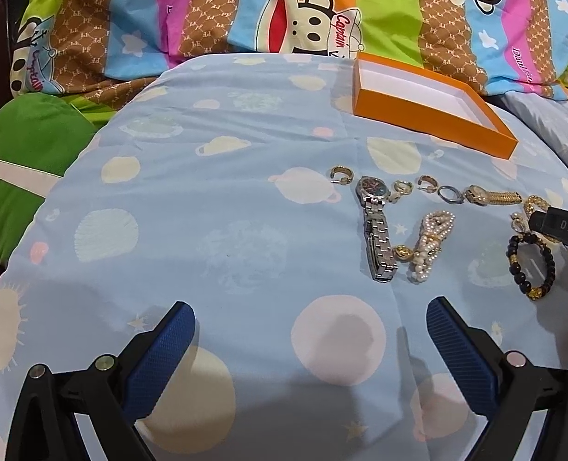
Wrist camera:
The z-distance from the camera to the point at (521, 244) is 17.3 cm.
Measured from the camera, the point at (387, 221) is 18.2 cm away.
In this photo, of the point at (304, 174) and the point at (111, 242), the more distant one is the point at (304, 174).
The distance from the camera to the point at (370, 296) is 14.5 cm.
